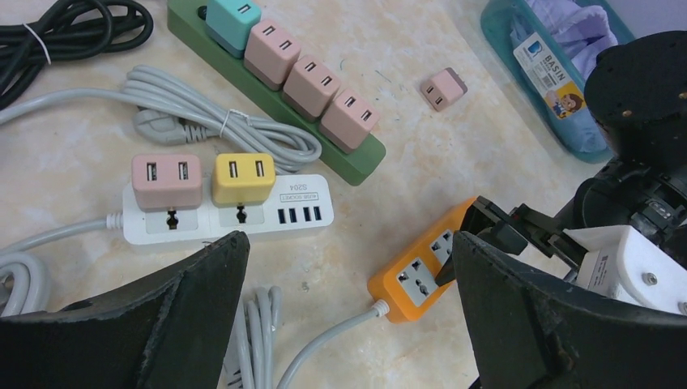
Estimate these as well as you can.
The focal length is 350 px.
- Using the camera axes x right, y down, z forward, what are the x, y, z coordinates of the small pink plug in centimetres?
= (11.7, -13.2, 43.4)
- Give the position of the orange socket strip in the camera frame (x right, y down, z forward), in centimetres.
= (5.9, 7.3, 31.2)
